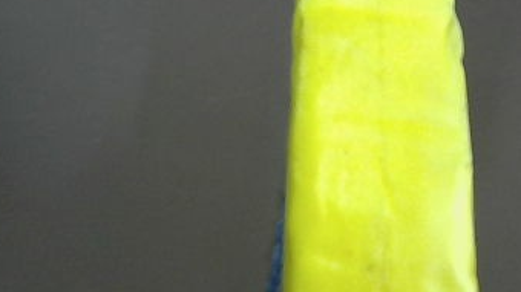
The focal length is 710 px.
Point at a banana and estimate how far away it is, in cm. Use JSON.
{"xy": [379, 286], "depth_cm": 10.8}
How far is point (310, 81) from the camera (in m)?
0.121
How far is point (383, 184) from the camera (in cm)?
11.4
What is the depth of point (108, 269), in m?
0.526
